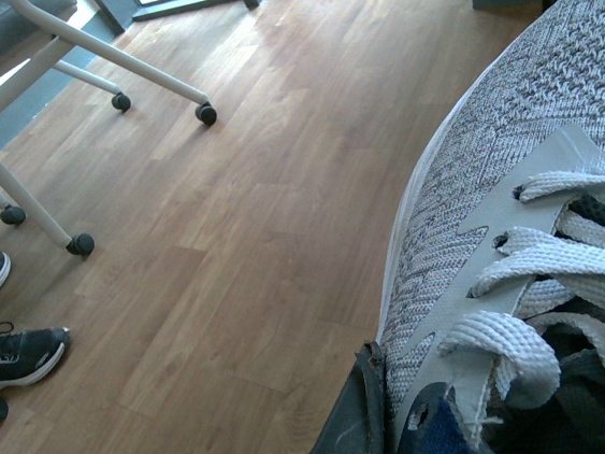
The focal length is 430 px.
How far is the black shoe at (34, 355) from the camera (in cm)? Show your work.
True size ≈ 10.9 cm
Edges: (31, 329), (37, 381)
Apparent size = √((37 − 31)² + (381 − 329)²) = 52 px
Distance = focal length × true size ÷ apparent size = 430 × 10.9 ÷ 52 = 90.1 cm
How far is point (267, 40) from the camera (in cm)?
143.5
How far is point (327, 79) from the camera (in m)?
1.151
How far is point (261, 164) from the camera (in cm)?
102.5
